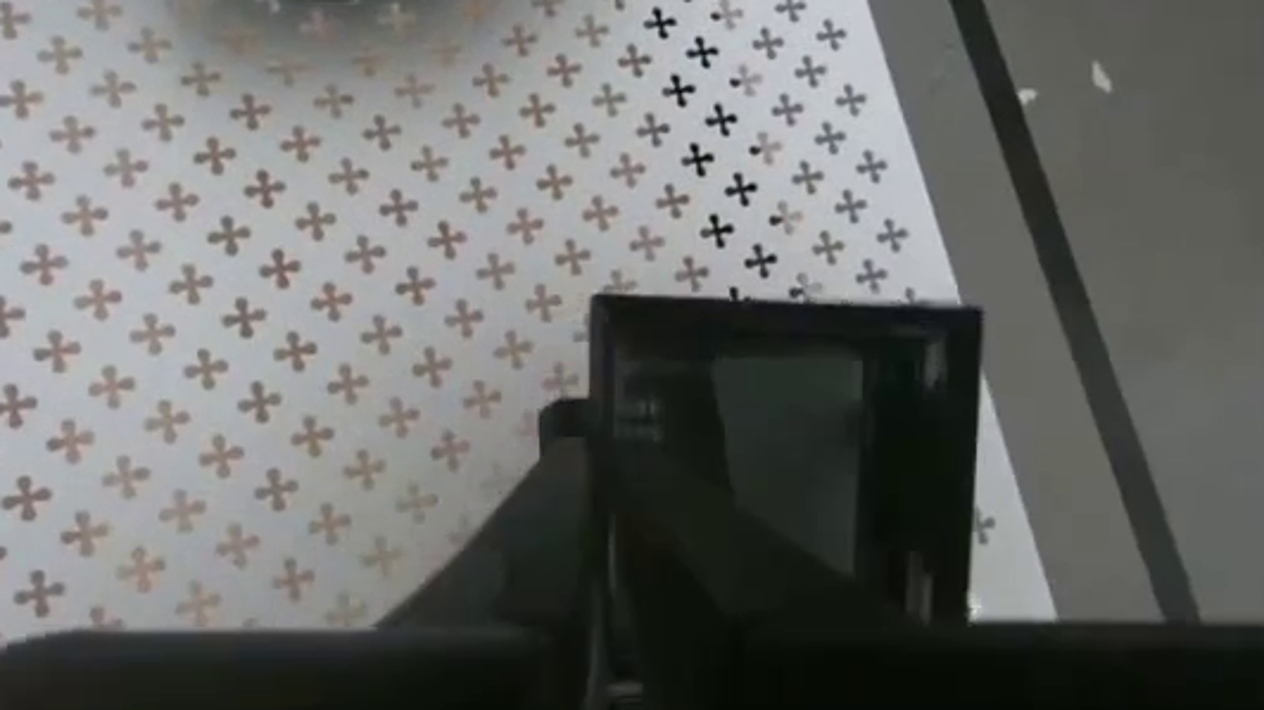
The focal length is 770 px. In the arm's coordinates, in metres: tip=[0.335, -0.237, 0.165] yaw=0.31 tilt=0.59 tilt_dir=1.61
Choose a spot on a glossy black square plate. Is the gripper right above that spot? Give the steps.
Glossy black square plate: pixel (790, 464)
Where the gripper would land: (552, 478)
Offset right in the image ≈ 0.029 m
Offset up in the image ≈ 0.001 m
Image right, in the arm's axes = (cos(yaw), sin(yaw)) = (cos(0.31), sin(0.31)) = (0.952, 0.305)
Image up, in the arm's axes = (-sin(yaw), cos(yaw)) = (-0.305, 0.952)
Move = offset right × image right + offset up × image up = 0.029 × (0.952, 0.305) + 0.001 × (-0.305, 0.952) = (0.027, 0.010) m
Target = tip + move = (0.335, -0.237) + (0.027, 0.010) = (0.362, -0.227) m
Length of the move = √(0.027² + 0.010²) = 0.029 m
Lined up (within 0.02 m)? 0.029 ≥ 0.02, so no
